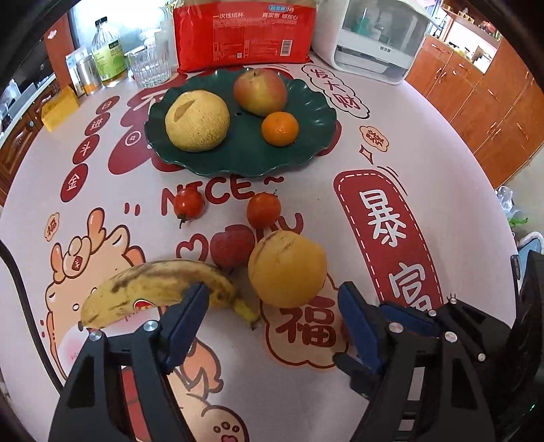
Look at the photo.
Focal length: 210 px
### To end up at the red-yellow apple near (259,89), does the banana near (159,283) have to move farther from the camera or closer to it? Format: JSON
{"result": "farther"}

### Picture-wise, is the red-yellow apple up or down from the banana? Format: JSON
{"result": "up"}

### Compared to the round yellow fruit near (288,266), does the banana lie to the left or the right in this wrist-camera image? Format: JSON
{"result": "left"}

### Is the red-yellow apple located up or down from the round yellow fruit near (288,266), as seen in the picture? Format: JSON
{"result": "up"}

